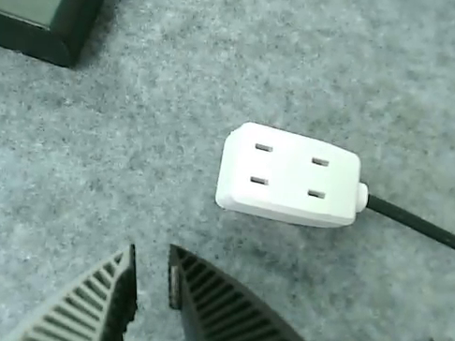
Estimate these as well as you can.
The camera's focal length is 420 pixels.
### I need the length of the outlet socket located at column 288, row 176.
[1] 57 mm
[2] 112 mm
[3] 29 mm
[1]

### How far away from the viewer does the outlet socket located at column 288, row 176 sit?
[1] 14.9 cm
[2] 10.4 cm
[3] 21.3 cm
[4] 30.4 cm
[1]

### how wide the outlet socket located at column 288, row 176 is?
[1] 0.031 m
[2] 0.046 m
[1]

